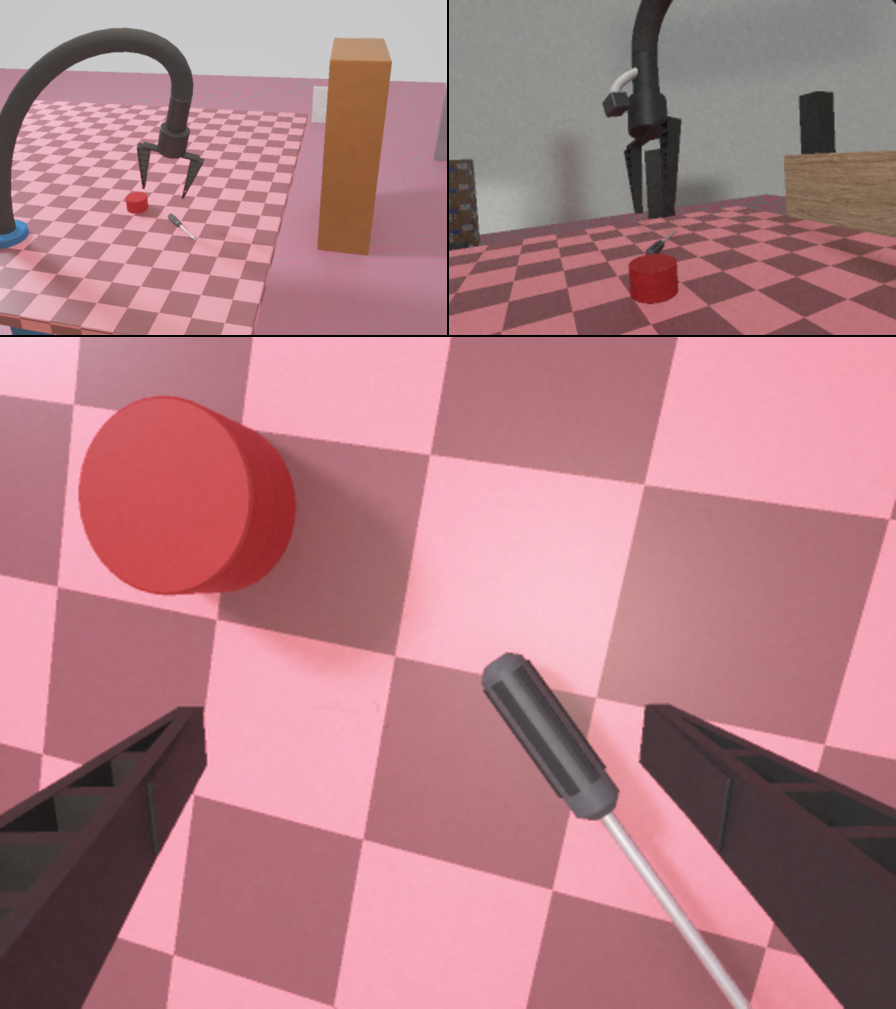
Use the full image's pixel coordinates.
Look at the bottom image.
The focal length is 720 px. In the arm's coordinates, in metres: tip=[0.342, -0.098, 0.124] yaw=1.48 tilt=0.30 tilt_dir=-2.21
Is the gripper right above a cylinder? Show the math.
Cylinder: pixel (185, 498)
Spot straight below the gripper: (471, 681)
Error right in the image ~ -0.072 m
Error up in the image ~ 0.051 m
Image right, in the arm's axes = (cos(yaw), sin(yaw)) = (cos(1.48), sin(1.48)) = (0.091, 0.996)
Image up, in the arm's axes = (-sin(yaw), cos(yaw)) = (-0.996, 0.091)
Move = error right * image right + error up * image up = -0.072 * (0.091, 0.996) + 0.051 * (-0.996, 0.091) = (-0.057, -0.067) m
Target = tip + move = (0.342, -0.098) + (-0.057, -0.067) = (0.285, -0.165) m
Distance to move = sqrt((-0.057)**2 + (-0.067)**2) = 0.088 m
Lined up (within 0.02 m)? 0.088 >= 0.02, so no
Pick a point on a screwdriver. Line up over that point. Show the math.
Screwdriver: pixel (583, 784)
Spot straight below the gripper: (471, 681)
Error right in the image ~ 0.031 m
Error up in the image ~ -0.024 m
Image right, in the arm's axes = (cos(yaw), sin(yaw)) = (cos(1.48), sin(1.48)) = (0.091, 0.996)
Image up, in the arm's axes = (-sin(yaw), cos(yaw)) = (-0.996, 0.091)
Move = error right * image right + error up * image up = 0.031 * (0.091, 0.996) + (-0.024) * (-0.996, 0.091) = (0.027, 0.029) m
Target = tip + move = (0.342, -0.098) + (0.027, 0.029) = (0.369, -0.069) m
Distance to move = sqrt(0.027**2 + 0.029**2) = 0.040 m
Already lined up (within 0.02 m)? 0.040 >= 0.02, so no
